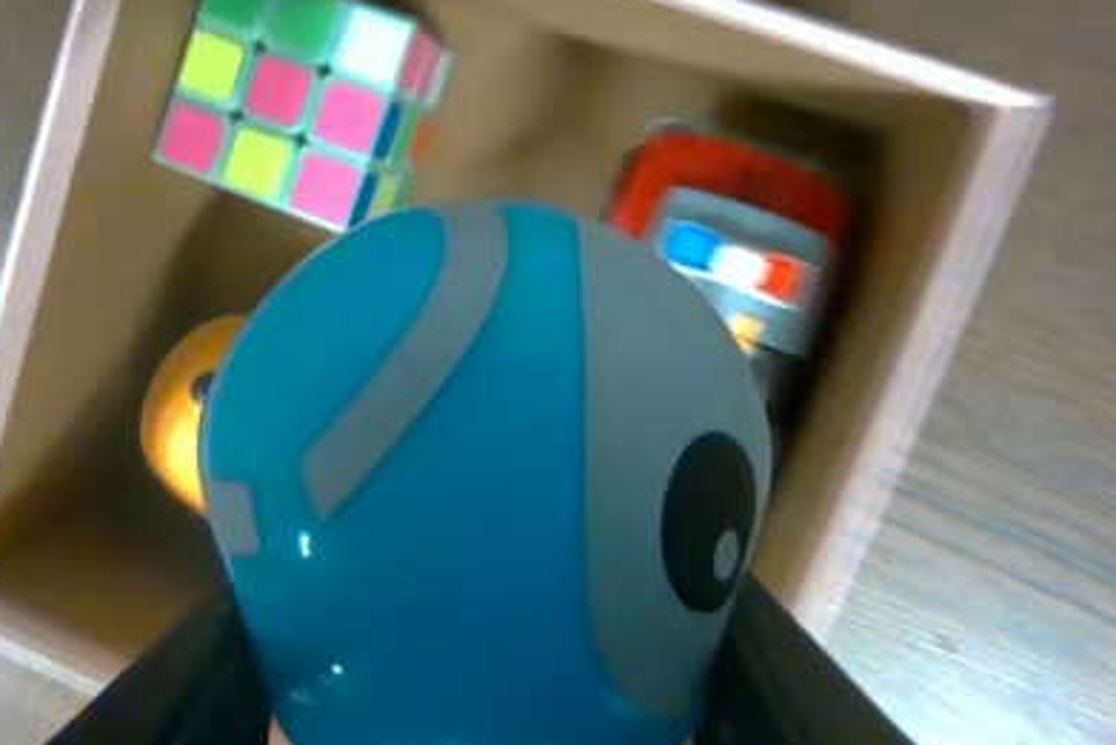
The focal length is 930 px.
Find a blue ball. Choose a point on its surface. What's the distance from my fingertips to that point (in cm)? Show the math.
Where the fingertips would meet: pixel (452, 611), depth ≈ 9.5 cm
Blue ball: pixel (492, 441), depth ≈ 7.5 cm
Forward = object depth - fingertip depth = 7.5 - 9.5 = -2.0 cm
Right of the fingertips ≈ 0.3 cm
Down from the fingertips ≈ -2.1 cm
Straight-line distance = √(forward² + right² + down²) = √((-2.0)² + 0.3² + (-2.1)²) = 2.9 cm
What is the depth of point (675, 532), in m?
0.077
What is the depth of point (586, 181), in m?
0.282
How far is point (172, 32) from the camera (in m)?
0.230
